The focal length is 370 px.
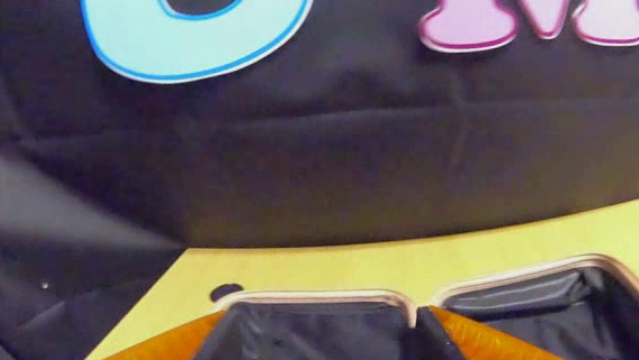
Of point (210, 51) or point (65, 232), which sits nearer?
point (210, 51)

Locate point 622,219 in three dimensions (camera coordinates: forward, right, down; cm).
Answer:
(42.5, 49.0, 8.6)

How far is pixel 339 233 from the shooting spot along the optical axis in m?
0.525

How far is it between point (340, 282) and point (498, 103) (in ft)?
1.077

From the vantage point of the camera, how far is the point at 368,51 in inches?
14.07

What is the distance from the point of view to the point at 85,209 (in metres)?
0.521

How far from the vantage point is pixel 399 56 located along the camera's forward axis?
14.12 inches

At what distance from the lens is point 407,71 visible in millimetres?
368

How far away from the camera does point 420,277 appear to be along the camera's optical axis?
0.446m

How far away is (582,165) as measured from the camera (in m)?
0.416

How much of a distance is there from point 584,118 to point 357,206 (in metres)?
0.348

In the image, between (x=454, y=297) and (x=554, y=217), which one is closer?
(x=454, y=297)

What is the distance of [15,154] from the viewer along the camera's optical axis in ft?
1.443

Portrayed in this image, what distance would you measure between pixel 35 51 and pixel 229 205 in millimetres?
399

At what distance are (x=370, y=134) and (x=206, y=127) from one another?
0.201 metres

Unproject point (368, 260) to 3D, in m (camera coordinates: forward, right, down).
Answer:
(0.502, 0.070, 0.133)

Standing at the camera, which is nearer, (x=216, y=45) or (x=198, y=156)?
(x=216, y=45)
